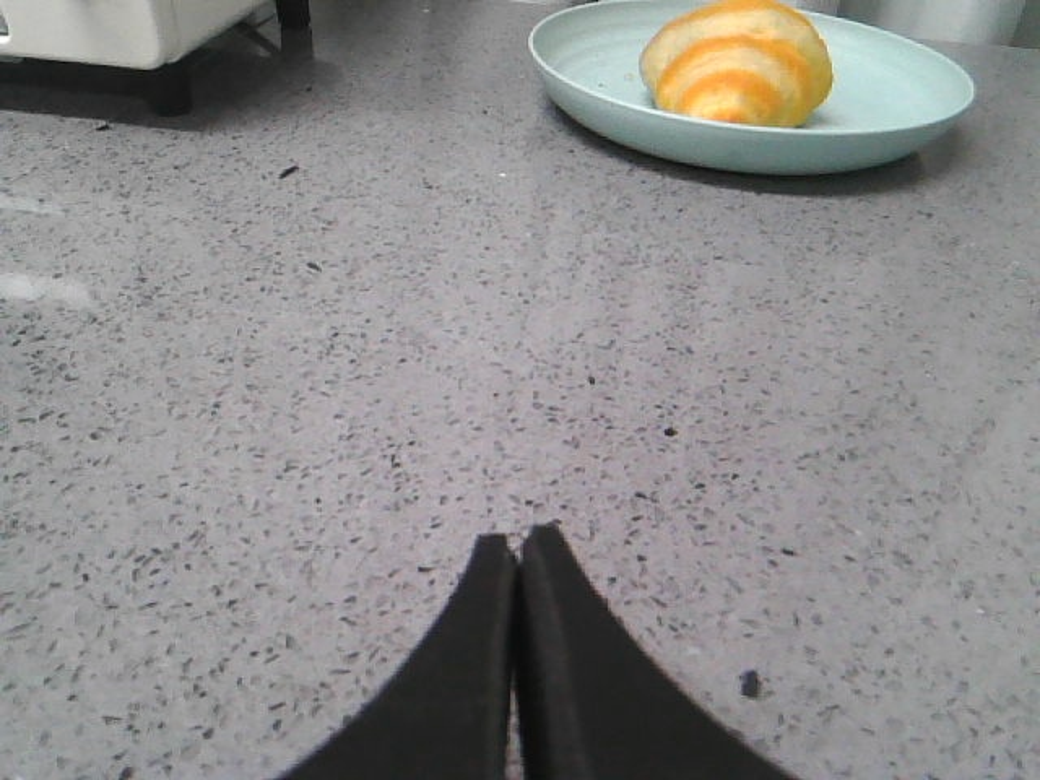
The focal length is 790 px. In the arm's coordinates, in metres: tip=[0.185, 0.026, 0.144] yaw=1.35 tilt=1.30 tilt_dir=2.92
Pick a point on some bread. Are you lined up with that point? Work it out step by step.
Bread: at (738, 60)
Where the gripper would land if lowered straight down: (529, 734)
Error right in the picture: about 0.091 m
Error up in the picture: about 0.264 m
Picture right, in the arm's axes = (cos(yaw), sin(yaw)) = (cos(1.35), sin(1.35)) = (0.219, 0.976)
Picture up, in the arm's axes = (-sin(yaw), cos(yaw)) = (-0.976, 0.219)
Move = error right * picture right + error up * picture up = 0.091 * (0.219, 0.976) + 0.264 * (-0.976, 0.219) = (-0.238, 0.147) m
Goal = tip + move = (0.185, 0.026) + (-0.238, 0.147) = (-0.053, 0.173) m
Distance to move = sqrt((-0.238)^2 + 0.147^2) = 0.280 m
Lined up (within 0.02 m)? 0.280 >= 0.02, so no
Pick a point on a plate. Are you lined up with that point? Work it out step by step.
Plate: at (897, 96)
Where the gripper would land if lowered straight down: (529, 734)
Error right in the picture: about 0.186 m
Error up in the picture: about 0.316 m
Picture right, in the arm's axes = (cos(yaw), sin(yaw)) = (cos(1.35), sin(1.35)) = (0.219, 0.976)
Picture up, in the arm's axes = (-sin(yaw), cos(yaw)) = (-0.976, 0.219)
Move = error right * picture right + error up * picture up = 0.186 * (0.219, 0.976) + 0.316 * (-0.976, 0.219) = (-0.268, 0.251) m
Goal = tip + move = (0.185, 0.026) + (-0.268, 0.251) = (-0.083, 0.277) m
Distance to move = sqrt((-0.268)^2 + 0.251^2) = 0.367 m
Lined up (within 0.02 m)? 0.367 >= 0.02, so no
